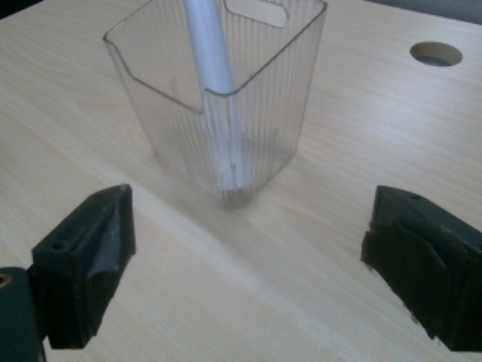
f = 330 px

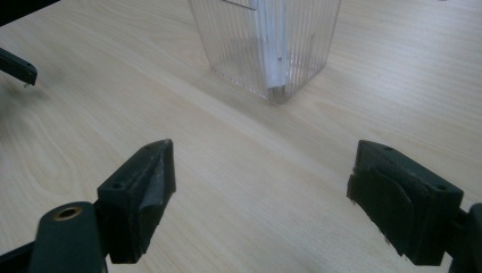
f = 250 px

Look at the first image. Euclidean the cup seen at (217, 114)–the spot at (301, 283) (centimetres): 11.8
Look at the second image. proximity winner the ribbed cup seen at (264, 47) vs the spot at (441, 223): spot at (441, 223)
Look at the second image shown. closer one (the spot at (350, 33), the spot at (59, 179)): spot at (59, 179)
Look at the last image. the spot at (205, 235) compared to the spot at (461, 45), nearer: spot at (205, 235)
